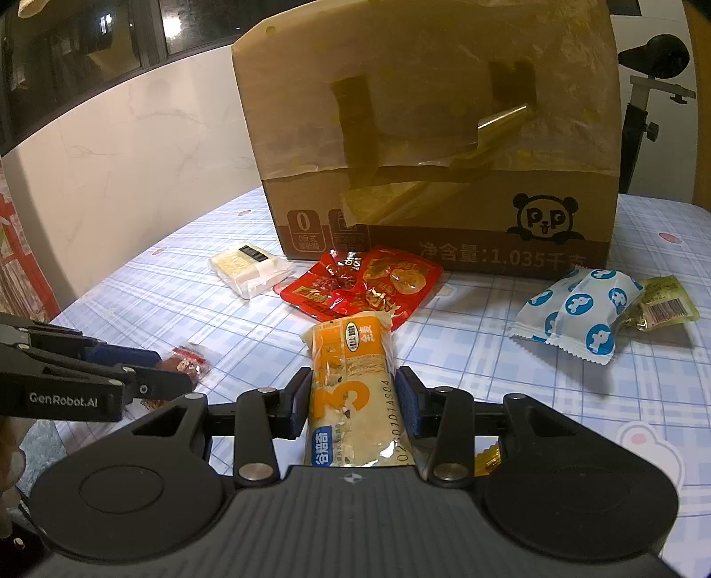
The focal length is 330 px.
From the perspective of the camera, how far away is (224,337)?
0.818 ft

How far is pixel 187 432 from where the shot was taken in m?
0.067

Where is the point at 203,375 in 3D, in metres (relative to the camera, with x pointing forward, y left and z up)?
(0.211, 0.103, -0.056)

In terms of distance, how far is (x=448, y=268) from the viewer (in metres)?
0.257

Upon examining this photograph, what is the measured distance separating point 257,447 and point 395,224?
0.218m

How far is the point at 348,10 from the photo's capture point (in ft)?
0.545

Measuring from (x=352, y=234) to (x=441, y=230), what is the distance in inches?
3.02

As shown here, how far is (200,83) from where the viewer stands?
931 mm

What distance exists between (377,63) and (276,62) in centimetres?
8.6

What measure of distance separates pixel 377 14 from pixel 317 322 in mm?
222

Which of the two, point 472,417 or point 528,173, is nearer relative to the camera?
point 472,417

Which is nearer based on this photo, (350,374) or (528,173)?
(350,374)

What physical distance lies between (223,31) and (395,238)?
1.365m

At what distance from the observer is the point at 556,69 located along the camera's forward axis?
0.449ft

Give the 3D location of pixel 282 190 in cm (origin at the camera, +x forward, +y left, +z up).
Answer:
(28.5, 6.3, 9.3)

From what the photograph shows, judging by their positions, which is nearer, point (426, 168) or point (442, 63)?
point (442, 63)

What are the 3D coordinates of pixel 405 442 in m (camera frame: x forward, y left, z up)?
(0.100, -0.017, -0.048)

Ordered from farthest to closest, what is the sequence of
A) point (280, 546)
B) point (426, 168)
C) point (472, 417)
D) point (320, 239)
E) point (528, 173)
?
point (320, 239) → point (426, 168) → point (528, 173) → point (472, 417) → point (280, 546)

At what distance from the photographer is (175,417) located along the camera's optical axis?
77 millimetres

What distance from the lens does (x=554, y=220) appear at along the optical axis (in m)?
0.195

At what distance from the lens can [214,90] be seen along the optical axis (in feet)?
3.171

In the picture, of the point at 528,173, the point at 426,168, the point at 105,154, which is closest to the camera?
the point at 528,173

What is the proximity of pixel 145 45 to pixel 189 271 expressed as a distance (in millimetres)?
1243
